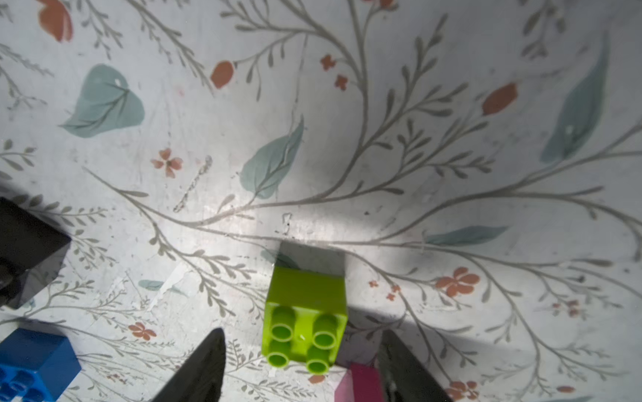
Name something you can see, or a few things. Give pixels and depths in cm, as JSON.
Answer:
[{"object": "lime green lego brick", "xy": [306, 317], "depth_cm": 9.5}]

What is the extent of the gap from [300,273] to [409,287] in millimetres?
48

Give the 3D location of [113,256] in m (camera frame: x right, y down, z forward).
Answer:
(-0.098, 0.024, 0.110)

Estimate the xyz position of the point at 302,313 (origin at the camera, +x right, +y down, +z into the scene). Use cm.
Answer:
(-0.8, 4.0, 9.4)

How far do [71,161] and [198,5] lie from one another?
76 mm

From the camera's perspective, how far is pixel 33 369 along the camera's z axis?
123 millimetres

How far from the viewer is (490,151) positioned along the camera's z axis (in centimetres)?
8.5

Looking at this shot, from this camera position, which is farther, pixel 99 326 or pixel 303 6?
pixel 99 326

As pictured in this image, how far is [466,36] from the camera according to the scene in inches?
2.82

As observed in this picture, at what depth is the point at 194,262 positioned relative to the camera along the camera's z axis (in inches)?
4.33

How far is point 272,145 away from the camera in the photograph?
8.6 cm

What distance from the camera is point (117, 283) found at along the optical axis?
0.386ft

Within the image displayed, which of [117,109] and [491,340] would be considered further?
[491,340]

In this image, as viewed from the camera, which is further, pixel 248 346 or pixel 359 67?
pixel 248 346

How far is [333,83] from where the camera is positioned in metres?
0.08

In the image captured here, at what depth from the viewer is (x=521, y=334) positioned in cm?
12.2

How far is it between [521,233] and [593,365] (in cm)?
8.9

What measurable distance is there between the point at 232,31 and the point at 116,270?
0.12 metres
